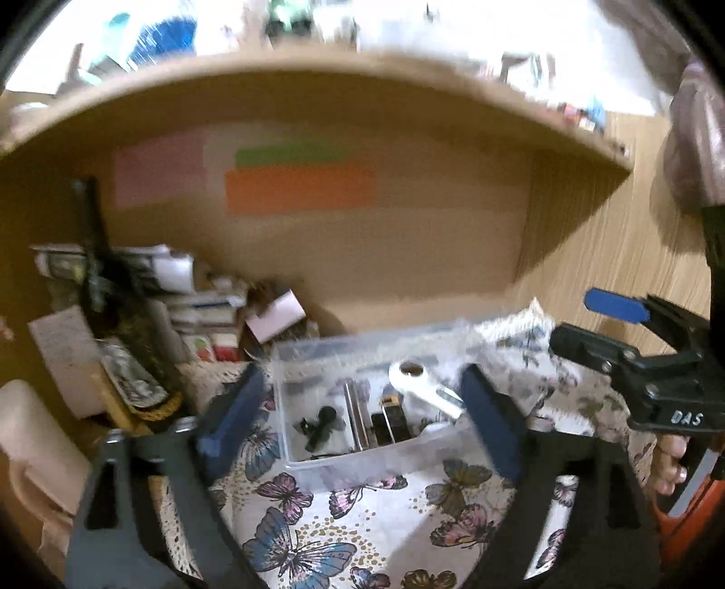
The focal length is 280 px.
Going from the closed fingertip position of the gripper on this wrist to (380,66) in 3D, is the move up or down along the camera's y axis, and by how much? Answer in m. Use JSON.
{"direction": "up", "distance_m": 0.168}

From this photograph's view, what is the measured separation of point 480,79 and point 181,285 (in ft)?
1.06

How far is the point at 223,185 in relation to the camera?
1.030ft

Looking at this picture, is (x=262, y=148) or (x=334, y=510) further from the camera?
(x=262, y=148)

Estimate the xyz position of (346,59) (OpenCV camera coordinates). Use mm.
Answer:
(-9, -133, 117)

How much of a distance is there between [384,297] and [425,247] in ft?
0.35

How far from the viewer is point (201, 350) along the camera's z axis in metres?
0.28

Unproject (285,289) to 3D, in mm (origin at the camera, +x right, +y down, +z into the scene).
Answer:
(-99, -4, 347)

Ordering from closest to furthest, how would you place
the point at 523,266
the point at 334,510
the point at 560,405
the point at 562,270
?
the point at 334,510, the point at 560,405, the point at 562,270, the point at 523,266

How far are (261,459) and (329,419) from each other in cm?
8.9

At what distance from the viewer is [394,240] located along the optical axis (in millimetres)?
423

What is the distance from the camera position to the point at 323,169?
0.34 m

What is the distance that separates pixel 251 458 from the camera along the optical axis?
0.24 meters

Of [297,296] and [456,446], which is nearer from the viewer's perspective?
[456,446]

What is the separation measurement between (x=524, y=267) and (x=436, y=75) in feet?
1.53

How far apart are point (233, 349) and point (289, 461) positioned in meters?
0.17

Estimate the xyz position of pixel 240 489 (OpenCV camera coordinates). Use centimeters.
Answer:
(-11.9, 19.3, 20.3)

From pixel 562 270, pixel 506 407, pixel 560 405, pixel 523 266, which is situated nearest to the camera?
pixel 506 407

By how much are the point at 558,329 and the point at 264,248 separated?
0.36 metres

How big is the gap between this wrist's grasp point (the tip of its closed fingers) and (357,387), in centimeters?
23.9

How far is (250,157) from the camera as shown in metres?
0.31

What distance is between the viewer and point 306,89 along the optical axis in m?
0.17

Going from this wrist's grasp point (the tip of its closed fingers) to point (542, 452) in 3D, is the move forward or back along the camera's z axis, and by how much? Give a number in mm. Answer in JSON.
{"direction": "back", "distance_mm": 73}

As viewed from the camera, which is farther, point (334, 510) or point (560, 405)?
point (560, 405)

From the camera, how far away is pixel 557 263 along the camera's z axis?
1.347ft

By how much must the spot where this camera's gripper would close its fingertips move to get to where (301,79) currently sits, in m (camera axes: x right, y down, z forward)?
(-0.041, -0.176, 0.012)

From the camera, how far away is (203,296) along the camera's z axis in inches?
11.02
